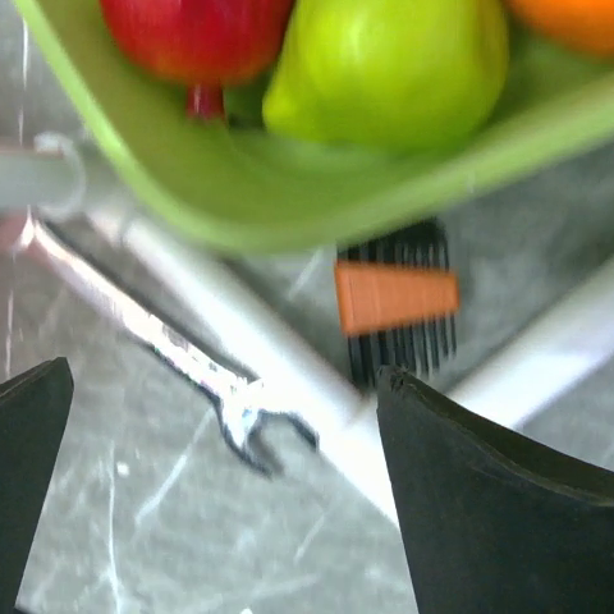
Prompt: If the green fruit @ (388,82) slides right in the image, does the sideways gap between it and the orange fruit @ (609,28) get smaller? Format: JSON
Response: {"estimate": "yes"}

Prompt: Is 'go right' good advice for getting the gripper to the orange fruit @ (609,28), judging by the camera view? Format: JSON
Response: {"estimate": "yes"}

